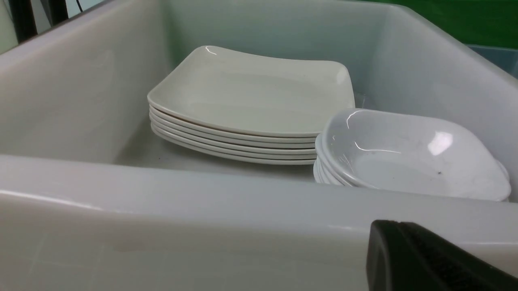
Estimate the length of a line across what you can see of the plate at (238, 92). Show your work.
Physical span: about 24.3 cm
Edge pixels: (161, 81), (354, 106)
Apparent span = sqrt((354 - 161)^2 + (106 - 81)^2) = 195 px
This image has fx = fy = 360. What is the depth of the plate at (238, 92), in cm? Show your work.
Distance = focal length * physical span / apparent span = 360 * 24.3 / 195 = 44.9 cm
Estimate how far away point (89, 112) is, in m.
0.35
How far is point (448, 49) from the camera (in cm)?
38.4
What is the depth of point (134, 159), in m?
0.41
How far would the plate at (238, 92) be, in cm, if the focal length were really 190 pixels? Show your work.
Distance = focal length * physical span / apparent span = 190 * 24.3 / 195 = 23.7 cm
